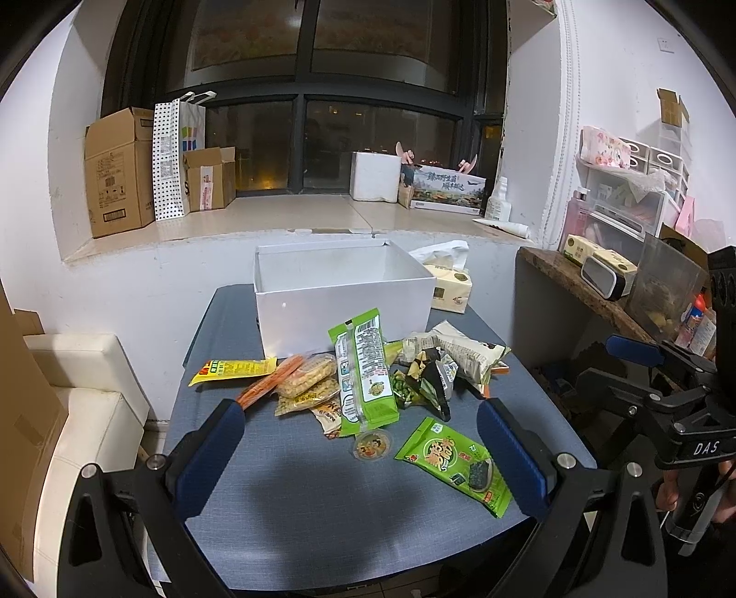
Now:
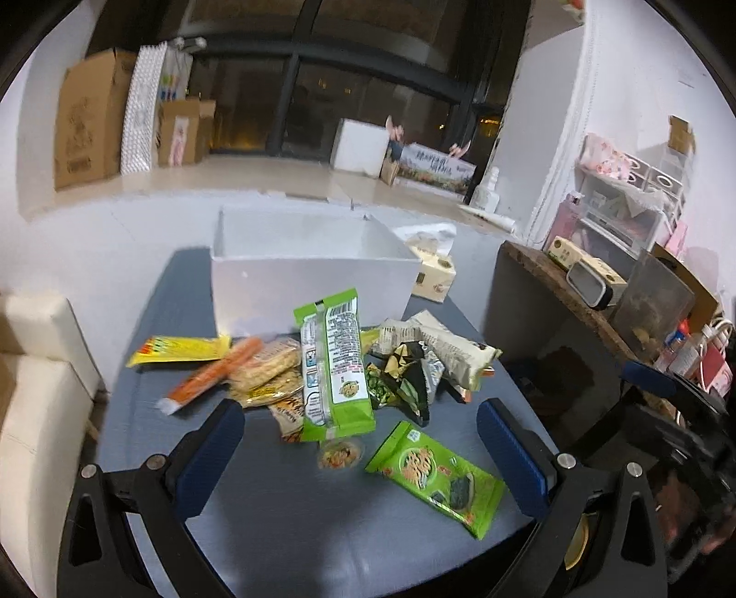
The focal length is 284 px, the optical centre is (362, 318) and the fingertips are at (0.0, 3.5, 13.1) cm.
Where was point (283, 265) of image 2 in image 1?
[316, 294]
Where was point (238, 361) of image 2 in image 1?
[284, 374]
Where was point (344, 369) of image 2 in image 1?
[371, 374]
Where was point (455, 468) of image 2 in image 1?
[474, 455]
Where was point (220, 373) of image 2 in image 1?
[270, 385]
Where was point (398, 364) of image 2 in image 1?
[418, 367]
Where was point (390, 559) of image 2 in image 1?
[417, 536]
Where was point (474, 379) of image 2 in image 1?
[485, 375]
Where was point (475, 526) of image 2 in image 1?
[494, 504]
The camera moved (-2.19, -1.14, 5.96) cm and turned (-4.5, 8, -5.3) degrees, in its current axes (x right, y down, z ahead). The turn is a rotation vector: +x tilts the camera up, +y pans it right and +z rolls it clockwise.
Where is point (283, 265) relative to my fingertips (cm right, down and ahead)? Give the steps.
In image 1: (316, 294)
Lens distortion: small
Without the rotation = (316, 294) rotated by (4.5, -8, 5.3) degrees = (277, 264)
Parallax in x = 277 - 283 = -6 px, too small to triangulate
Depth by eye ≈ 31.5 cm
Right of the camera ≈ -9.2 cm
Down from the camera ≈ -6.1 cm
From the fingertips = (right, down, depth) - fingertips = (-9.2, -6.1, 31.5) - (0.0, 3.5, 13.1) = (-9.2, -9.6, 18.4) cm
Would the fingertips close on that exact spot? no
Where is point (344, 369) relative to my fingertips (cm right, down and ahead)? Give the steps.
In image 1: (371, 374)
Lens distortion: small
Without the rotation = (371, 374) rotated by (4.5, -8, 5.3) degrees = (327, 350)
Parallax in y = 350 - 369 = -19 px
Pixels from centre = 350 - 318 = 32 px
Depth = (focal length × move down - pixels from centre × move ahead) / parallax = (284 × (-1.14) - 32 × 5.96) / (-19) = (-323.76 - 190.72) / (-19) = -514.48 / (-19) = 27.1 cm
Right of the camera = (x - centre x) × depth / focal length = (344 - 362) × 27.1 / 284 = -1.7 cm
Down from the camera = (y - centre y) × depth / focal length = (369 - 318) × 27.1 / 284 = 4.9 cm
From the fingertips = (right, down, depth) - fingertips = (-1.7, 4.9, 27.1) - (0.0, 3.5, 13.1) = (-1.7, 1.4, 14.0) cm
Would the fingertips close on that exact spot? no
